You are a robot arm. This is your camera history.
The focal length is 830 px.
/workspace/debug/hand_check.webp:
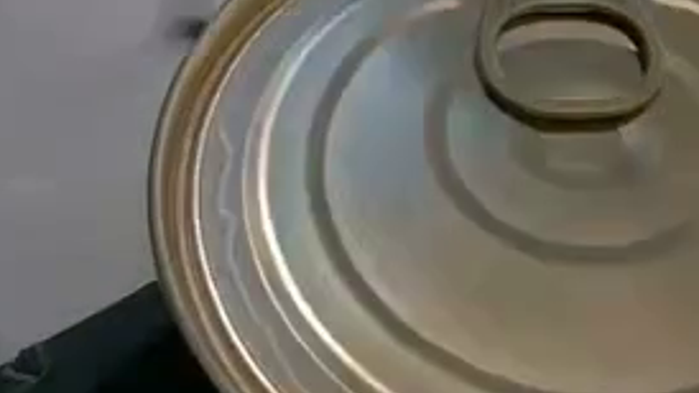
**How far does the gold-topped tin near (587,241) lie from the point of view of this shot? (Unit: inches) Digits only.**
3.0

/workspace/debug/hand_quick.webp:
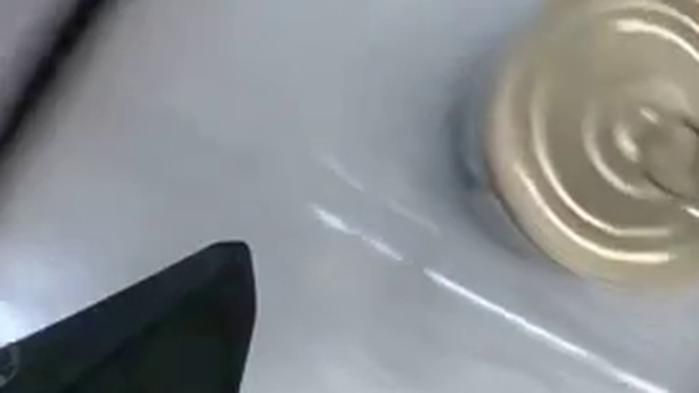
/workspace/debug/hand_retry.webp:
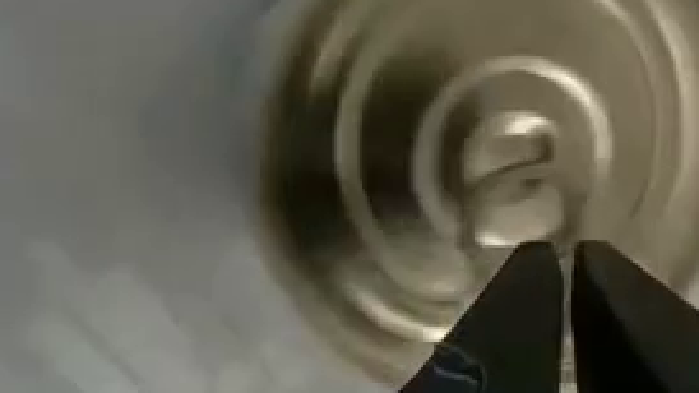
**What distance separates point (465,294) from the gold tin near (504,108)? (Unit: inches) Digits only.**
1.4

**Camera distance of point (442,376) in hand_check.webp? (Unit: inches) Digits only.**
2.8

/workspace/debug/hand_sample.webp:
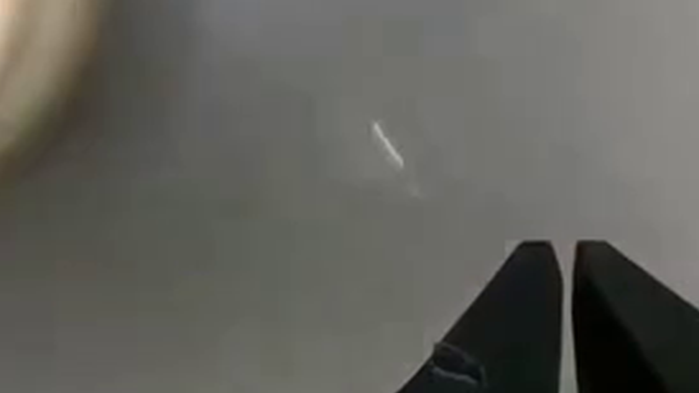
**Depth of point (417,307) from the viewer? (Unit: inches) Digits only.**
5.9

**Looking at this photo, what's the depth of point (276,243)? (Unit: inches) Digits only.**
5.8

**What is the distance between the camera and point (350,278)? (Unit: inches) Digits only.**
5.9

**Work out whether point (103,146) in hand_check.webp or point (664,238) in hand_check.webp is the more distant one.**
point (103,146) in hand_check.webp

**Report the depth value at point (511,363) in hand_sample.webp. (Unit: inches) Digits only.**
2.8

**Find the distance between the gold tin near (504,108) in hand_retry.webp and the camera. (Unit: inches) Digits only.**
6.0

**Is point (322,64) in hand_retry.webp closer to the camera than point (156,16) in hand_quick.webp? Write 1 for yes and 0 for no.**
1

